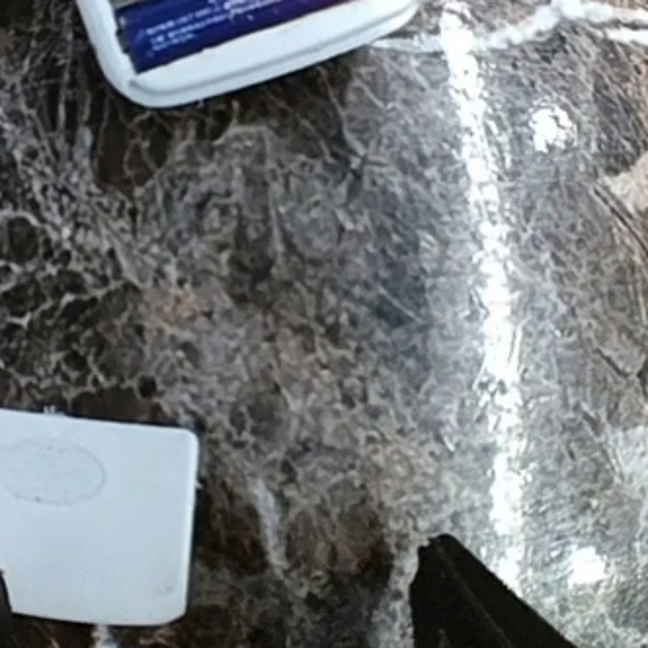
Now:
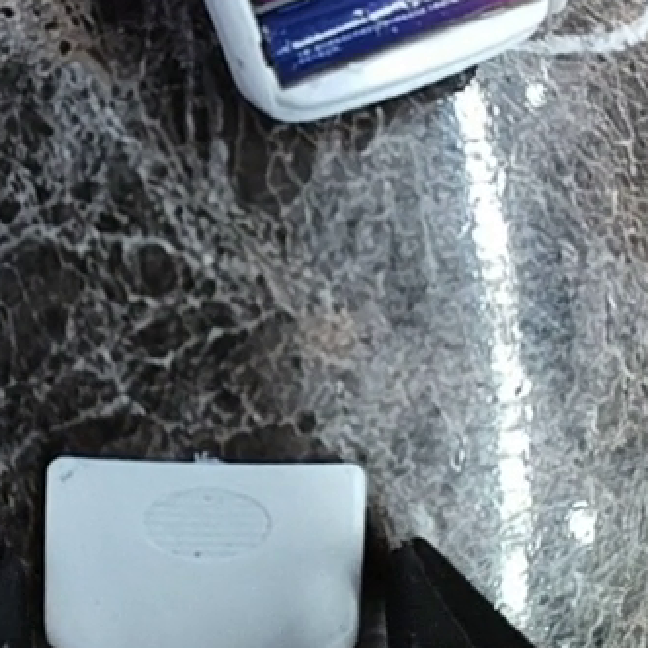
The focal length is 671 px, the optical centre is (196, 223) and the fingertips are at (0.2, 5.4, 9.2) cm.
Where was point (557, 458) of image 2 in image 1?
[411, 449]
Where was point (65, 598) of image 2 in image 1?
out of view
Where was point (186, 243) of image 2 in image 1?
[48, 217]
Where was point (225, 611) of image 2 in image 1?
[58, 555]
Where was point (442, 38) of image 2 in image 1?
[298, 25]
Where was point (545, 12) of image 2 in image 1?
[414, 3]
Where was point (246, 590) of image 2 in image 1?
[78, 537]
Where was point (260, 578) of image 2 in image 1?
[91, 527]
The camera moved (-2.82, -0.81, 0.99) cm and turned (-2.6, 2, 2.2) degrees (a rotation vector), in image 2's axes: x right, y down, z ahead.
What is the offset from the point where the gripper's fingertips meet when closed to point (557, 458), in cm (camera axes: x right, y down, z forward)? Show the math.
In image 1: (411, 449)
Lens distortion: too large to triangulate
Depth by eye ≈ 9.9 cm
Right of the camera ≈ 6.2 cm
Down from the camera ≈ 4.1 cm
From the fingertips = (right, down, depth) - fingertips = (6.2, 4.1, 9.9) - (0.2, 5.4, 9.2) = (6.0, -1.3, 0.7) cm
Between the fingers? no
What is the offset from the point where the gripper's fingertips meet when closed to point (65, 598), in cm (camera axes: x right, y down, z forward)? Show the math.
In image 1: out of view, so can't triangulate
Depth by eye ≈ 8.9 cm
Right of the camera ≈ -2.0 cm
Down from the camera ≈ 5.7 cm
From the fingertips = (right, down, depth) - fingertips = (-2.0, 5.7, 8.9) - (0.2, 5.4, 9.2) = (-2.2, 0.3, -0.3) cm
Between the fingers? maybe
